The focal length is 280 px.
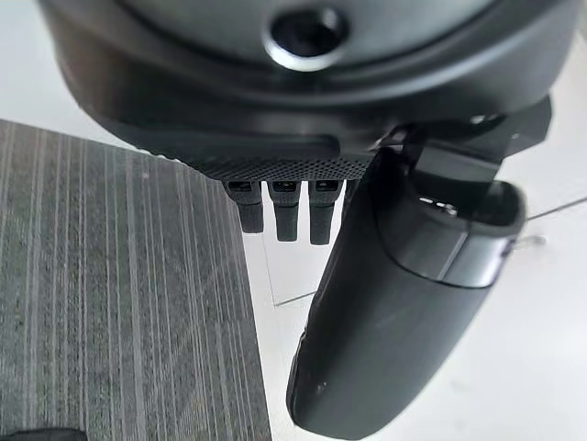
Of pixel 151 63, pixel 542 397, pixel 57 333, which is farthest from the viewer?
pixel 57 333

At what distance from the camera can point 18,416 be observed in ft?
1.233

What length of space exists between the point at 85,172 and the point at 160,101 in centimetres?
64.0

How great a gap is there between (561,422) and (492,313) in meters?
0.123

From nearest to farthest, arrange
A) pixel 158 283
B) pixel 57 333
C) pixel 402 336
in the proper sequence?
pixel 402 336 → pixel 57 333 → pixel 158 283

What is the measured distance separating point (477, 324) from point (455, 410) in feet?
0.385

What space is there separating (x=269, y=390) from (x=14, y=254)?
20.95 inches

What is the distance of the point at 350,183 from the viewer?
10.3 centimetres

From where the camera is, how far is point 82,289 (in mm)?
478

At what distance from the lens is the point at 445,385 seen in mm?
374

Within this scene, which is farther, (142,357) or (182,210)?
(182,210)

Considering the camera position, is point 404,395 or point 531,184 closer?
point 404,395

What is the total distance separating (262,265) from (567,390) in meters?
0.551

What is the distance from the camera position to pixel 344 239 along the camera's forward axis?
7.0cm

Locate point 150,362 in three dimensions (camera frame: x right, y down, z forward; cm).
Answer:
(-28.4, 23.8, 50.9)

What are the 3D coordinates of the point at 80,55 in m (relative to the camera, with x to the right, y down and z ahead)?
(-0.038, -0.030, 0.046)

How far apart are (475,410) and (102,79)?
46.2 cm

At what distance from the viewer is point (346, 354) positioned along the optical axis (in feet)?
0.243

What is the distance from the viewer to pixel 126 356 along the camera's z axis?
488 mm

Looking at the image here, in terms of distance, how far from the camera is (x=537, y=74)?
0.145 ft

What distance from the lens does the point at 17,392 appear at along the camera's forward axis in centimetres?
38.5

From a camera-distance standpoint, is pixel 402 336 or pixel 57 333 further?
pixel 57 333

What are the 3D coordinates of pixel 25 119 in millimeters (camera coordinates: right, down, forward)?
(-511, -203, 496)
